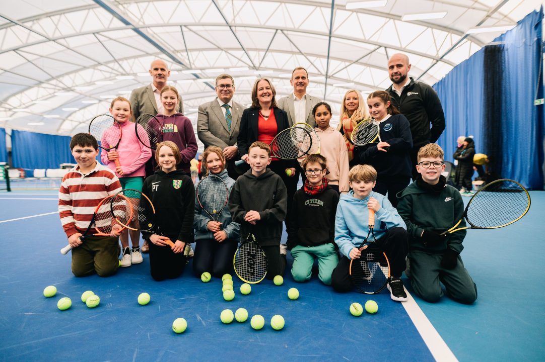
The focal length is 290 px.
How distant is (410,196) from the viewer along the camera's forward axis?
9.67 ft

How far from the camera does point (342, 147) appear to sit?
138 inches

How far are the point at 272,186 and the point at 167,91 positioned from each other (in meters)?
1.83

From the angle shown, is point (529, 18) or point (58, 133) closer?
point (529, 18)

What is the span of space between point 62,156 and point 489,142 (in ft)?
125

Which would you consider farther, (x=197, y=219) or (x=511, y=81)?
(x=511, y=81)

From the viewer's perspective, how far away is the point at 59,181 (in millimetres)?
21578

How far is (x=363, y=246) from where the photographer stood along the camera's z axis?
2.73 metres

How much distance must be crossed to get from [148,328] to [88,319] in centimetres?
56

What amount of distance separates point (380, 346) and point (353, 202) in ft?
4.57

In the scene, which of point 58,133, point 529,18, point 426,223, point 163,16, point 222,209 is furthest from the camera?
point 58,133

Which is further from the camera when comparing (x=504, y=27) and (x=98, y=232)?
(x=504, y=27)

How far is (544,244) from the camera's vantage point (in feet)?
13.5

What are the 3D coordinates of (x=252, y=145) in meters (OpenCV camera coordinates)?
(-0.23, -0.41, 3.32)

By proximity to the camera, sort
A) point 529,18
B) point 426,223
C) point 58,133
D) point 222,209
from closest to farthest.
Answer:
point 426,223, point 222,209, point 529,18, point 58,133

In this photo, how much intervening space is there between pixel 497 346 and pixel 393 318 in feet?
2.11

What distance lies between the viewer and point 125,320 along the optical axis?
7.50 ft

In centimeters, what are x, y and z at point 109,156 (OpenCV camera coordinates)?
(-199, -30, 357)

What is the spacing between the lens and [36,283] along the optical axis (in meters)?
2.97

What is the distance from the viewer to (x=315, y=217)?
330 cm

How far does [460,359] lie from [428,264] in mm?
1025

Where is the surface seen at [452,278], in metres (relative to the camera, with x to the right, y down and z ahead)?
(1.60, 0.87, 2.61)

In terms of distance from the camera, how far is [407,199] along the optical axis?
2.95 m
